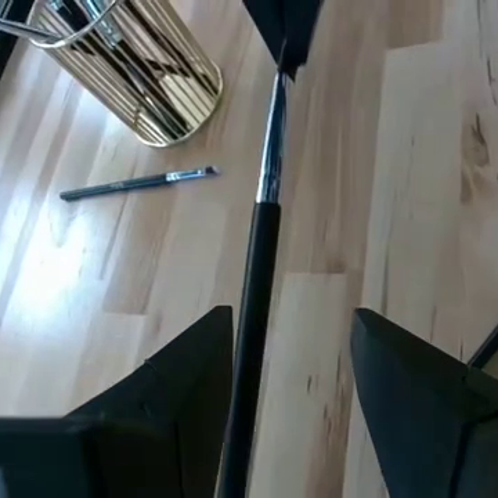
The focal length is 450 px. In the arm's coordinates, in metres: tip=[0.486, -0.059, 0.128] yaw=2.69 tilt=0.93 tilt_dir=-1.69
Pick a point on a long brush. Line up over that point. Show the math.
Long brush: pixel (259, 237)
Going straight down, the gripper lands at: (384, 409)
Gap right in the image ≈ -0.010 m
Gap up in the image ≈ 0.027 m
Image right, in the arm's axes = (cos(yaw), sin(yaw)) = (cos(2.69), sin(2.69)) = (-0.900, 0.436)
Image up, in the arm's axes = (-sin(yaw), cos(yaw)) = (-0.436, -0.900)
Move = gap right × image right + gap up × image up = -0.010 × (-0.900, 0.436) + 0.027 × (-0.436, -0.900) = (-0.003, -0.029) m
Target = tip + move = (0.486, -0.059) + (-0.003, -0.029) = (0.483, -0.088) m
Length of the move = √((-0.003)² + (-0.029)²) = 0.029 m
Already lined up (within 0.02 m)? 0.029 ≥ 0.02, so no
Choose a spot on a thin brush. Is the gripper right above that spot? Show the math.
Thin brush: pixel (139, 183)
Going straight down, the gripper lands at: (384, 409)
Gap right in the image ≈ -0.148 m
Gap up in the image ≈ 0.164 m
Image right, in the arm's axes = (cos(yaw), sin(yaw)) = (cos(2.69), sin(2.69)) = (-0.900, 0.436)
Image up, in the arm's axes = (-sin(yaw), cos(yaw)) = (-0.436, -0.900)
Move = gap right × image right + gap up × image up = -0.148 × (-0.900, 0.436) + 0.164 × (-0.436, -0.900) = (0.062, -0.212) m
Target = tip + move = (0.486, -0.059) + (0.062, -0.212) = (0.548, -0.271) m
Length of the move = √(0.062² + (-0.212)²) = 0.221 m
Lined up (within 0.02 m)? 0.221 ≥ 0.02, so no
